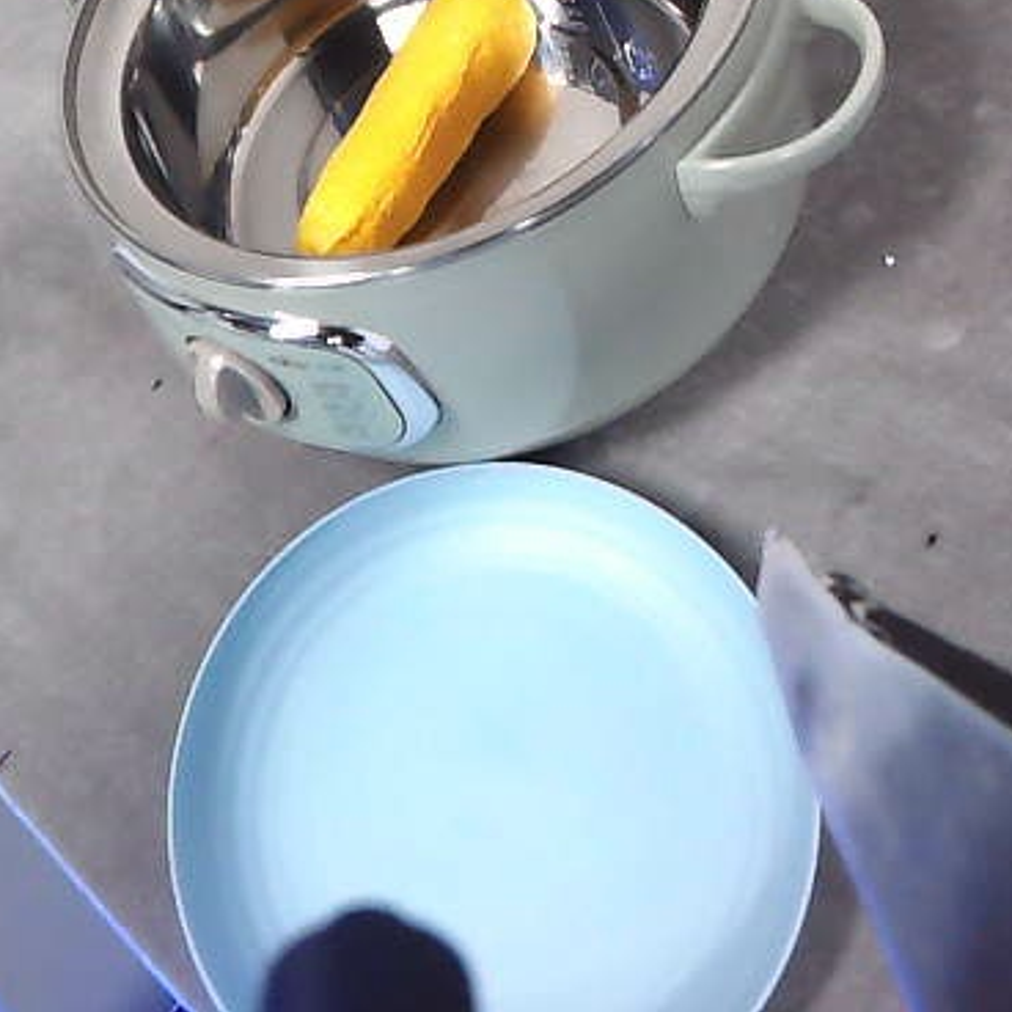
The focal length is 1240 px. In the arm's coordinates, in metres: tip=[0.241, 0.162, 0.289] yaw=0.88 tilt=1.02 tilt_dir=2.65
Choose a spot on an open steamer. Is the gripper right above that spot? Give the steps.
Open steamer: pixel (548, 342)
Where the gripper would land: (636, 995)
Offset right in the picture ≈ 0.004 m
Offset up in the picture ≈ 0.164 m
Picture right, in the arm's axes = (cos(yaw), sin(yaw)) = (cos(0.88), sin(0.88)) = (0.637, 0.771)
Picture up, in the arm's axes = (-sin(yaw), cos(yaw)) = (-0.771, 0.637)
Move = offset right · picture right + offset up · picture up = 0.004 · (0.637, 0.771) + 0.164 · (-0.771, 0.637) = (-0.124, 0.108) m
Target = tip + move = (0.241, 0.162) + (-0.124, 0.108) = (0.117, 0.270) m
Length of the move = √((-0.124)² + 0.108²) = 0.164 m
Lined up (within 0.02 m)? 0.164 ≥ 0.02, so no
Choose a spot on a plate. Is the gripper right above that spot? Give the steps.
Plate: pixel (276, 798)
Where the gripper would land: (636, 995)
Offset right in the picture ≈ -0.110 m
Offset up in the picture ≈ 0.062 m
Picture right, in the arm's axes = (cos(yaw), sin(yaw)) = (cos(0.88), sin(0.88)) = (0.637, 0.771)
Picture up, in the arm's axes = (-sin(yaw), cos(yaw)) = (-0.771, 0.637)
Move = offset right · picture right + offset up · picture up = -0.110 · (0.637, 0.771) + 0.062 · (-0.771, 0.637) = (-0.118, -0.045) m
Target = tip + move = (0.241, 0.162) + (-0.118, -0.045) = (0.123, 0.117) m
Length of the move = √((-0.118)² + (-0.045)²) = 0.126 m
Lined up (within 0.02 m)? 0.126 ≥ 0.02, so no
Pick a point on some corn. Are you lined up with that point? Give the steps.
Corn: pixel (416, 114)
Where the gripper would land: (636, 995)
Offset right in the picture ≈ -0.032 m
Offset up in the picture ≈ 0.264 m
Picture right, in the arm's axes = (cos(yaw), sin(yaw)) = (cos(0.88), sin(0.88)) = (0.637, 0.771)
Picture up, in the arm's axes = (-sin(yaw), cos(yaw)) = (-0.771, 0.637)
Move = offset right · picture right + offset up · picture up = -0.032 · (0.637, 0.771) + 0.264 · (-0.771, 0.637) = (-0.224, 0.143) m
Target = tip + move = (0.241, 0.162) + (-0.224, 0.143) = (0.017, 0.305) m
Length of the move = √((-0.224)² + 0.143²) = 0.266 m
Lined up (within 0.02 m)? 0.266 ≥ 0.02, so no
